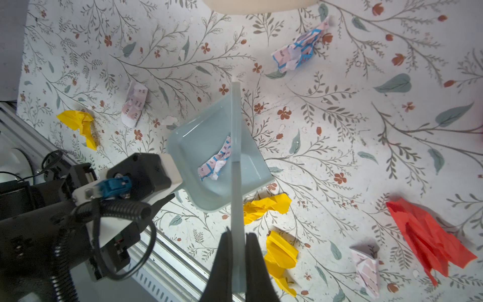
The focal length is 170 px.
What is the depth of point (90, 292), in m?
0.404
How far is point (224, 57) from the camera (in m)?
0.241
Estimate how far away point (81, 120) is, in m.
0.317
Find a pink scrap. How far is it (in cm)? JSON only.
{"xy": [134, 104], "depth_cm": 28.4}
